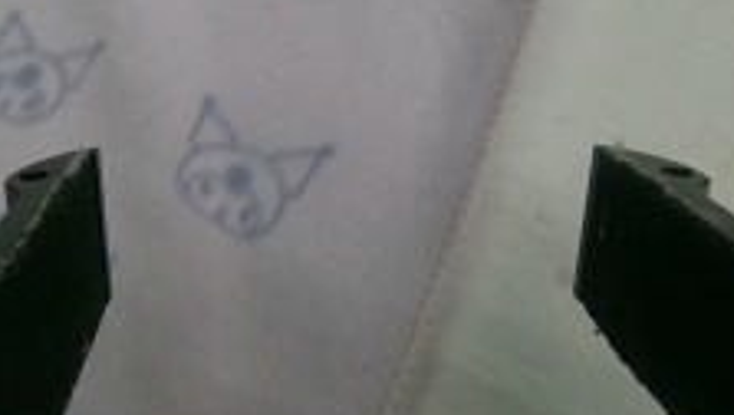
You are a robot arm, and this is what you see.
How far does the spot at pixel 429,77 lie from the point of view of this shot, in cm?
It's about 14.5 centimeters away.
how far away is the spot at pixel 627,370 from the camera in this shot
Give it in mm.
I'd estimate 121 millimeters.
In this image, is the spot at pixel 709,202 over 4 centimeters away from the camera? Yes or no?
Yes
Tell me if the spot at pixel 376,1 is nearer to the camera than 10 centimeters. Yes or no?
No
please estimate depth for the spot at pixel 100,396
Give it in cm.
11.6 centimeters.
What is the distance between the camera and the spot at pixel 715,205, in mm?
Its depth is about 85 millimeters.
